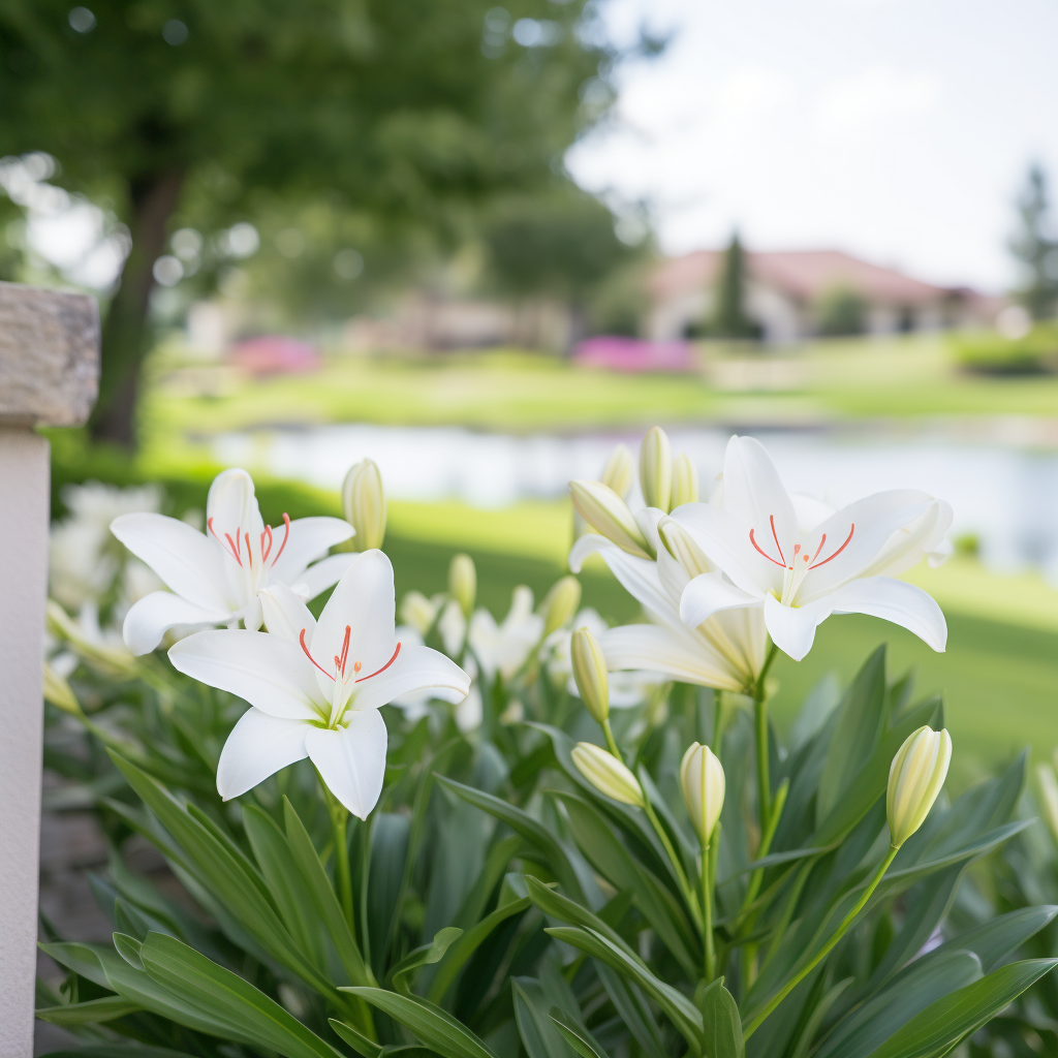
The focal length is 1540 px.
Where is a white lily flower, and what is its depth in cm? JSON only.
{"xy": [317, 685], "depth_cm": 90.5}
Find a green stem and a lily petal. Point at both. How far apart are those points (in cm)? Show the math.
Green stem: pixel (825, 950), depth ≈ 90.7 cm
Lily petal: pixel (254, 671), depth ≈ 88.6 cm
Gap across the image ≈ 37.1 cm
Depth gap = 90.7 - 88.6 = 2.1 cm
Distance = sqrt(gap across the image^2 + depth gap^2) = sqrt(37.1^2 + 2.1^2) = 37.2 cm
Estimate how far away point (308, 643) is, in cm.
90.4
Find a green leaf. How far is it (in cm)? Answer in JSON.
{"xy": [223, 873], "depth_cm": 99.3}
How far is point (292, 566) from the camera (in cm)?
99.2
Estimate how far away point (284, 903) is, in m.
0.995
